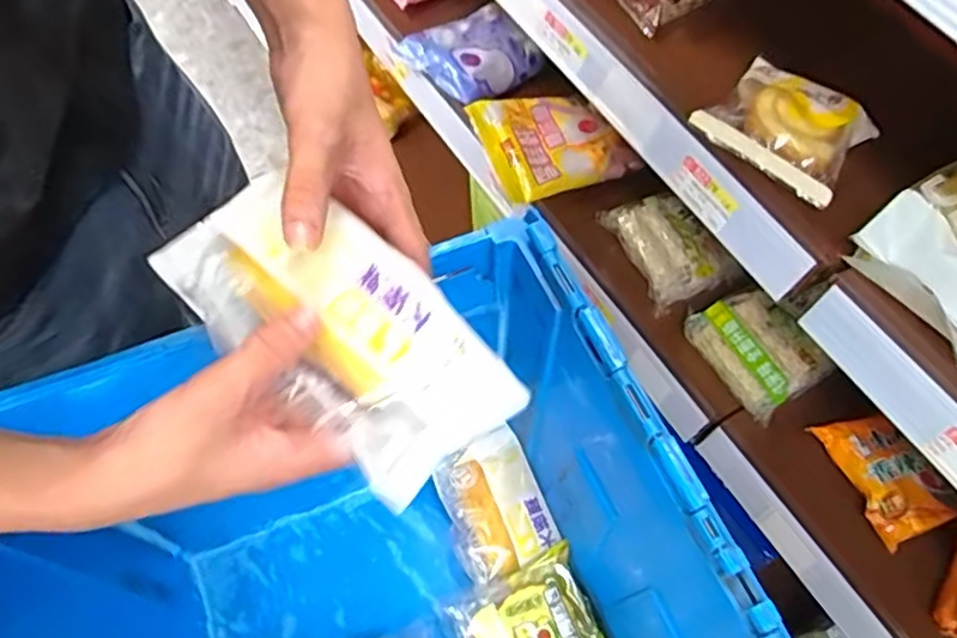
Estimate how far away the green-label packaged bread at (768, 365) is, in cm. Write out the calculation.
Edges: (717, 300), (797, 396)
Actual size: about 14.0 cm
Apparent size = sqrt((797 - 717)^2 + (396 - 300)^2) = 125 px
Focal length: about 700 px
Depth = focal length * actual size / apparent size = 700 * 14.0 / 125 = 78.4 cm
